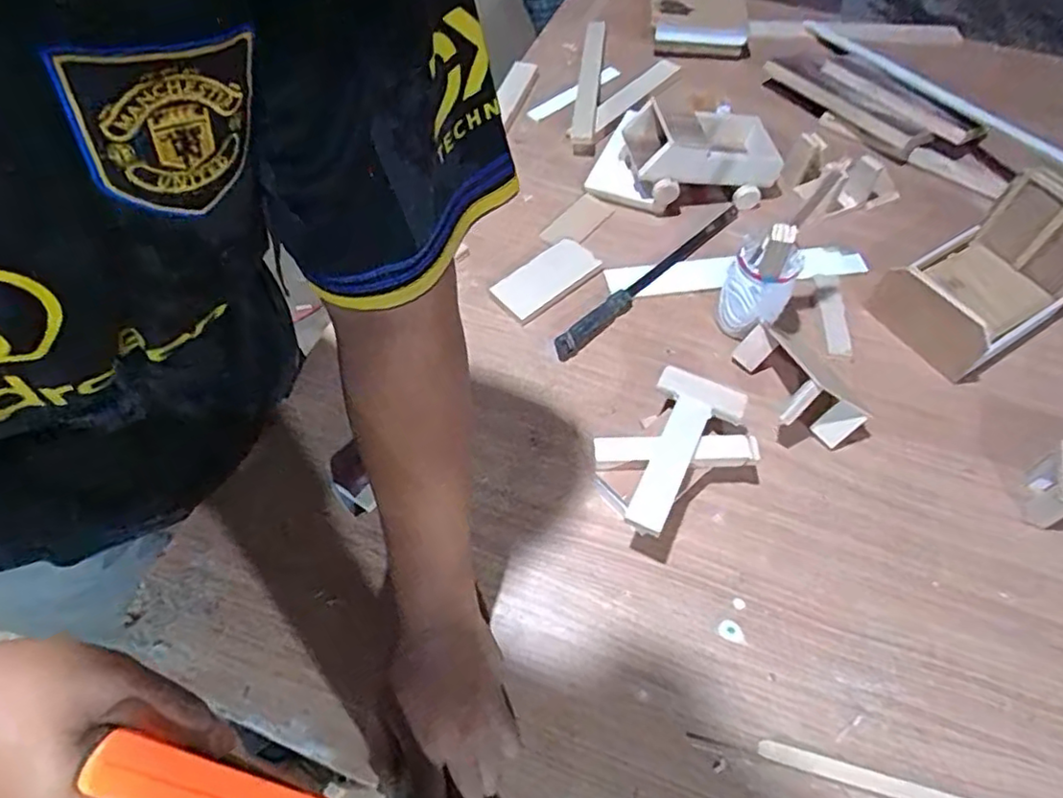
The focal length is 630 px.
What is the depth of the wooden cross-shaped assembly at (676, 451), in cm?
56.9
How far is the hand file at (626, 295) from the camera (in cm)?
71.0
